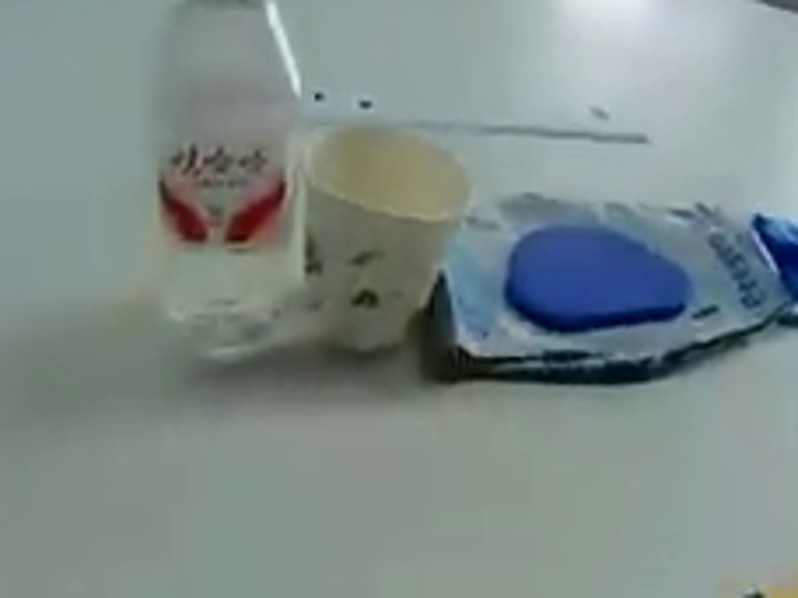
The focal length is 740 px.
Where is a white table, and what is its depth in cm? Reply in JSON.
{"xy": [246, 575], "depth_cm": 23.7}
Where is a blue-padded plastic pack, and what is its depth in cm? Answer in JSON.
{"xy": [607, 292], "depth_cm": 36.2}
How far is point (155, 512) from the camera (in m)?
0.25
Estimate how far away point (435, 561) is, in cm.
24.9
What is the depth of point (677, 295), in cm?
36.6
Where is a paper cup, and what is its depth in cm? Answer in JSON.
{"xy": [383, 229], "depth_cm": 27.8}
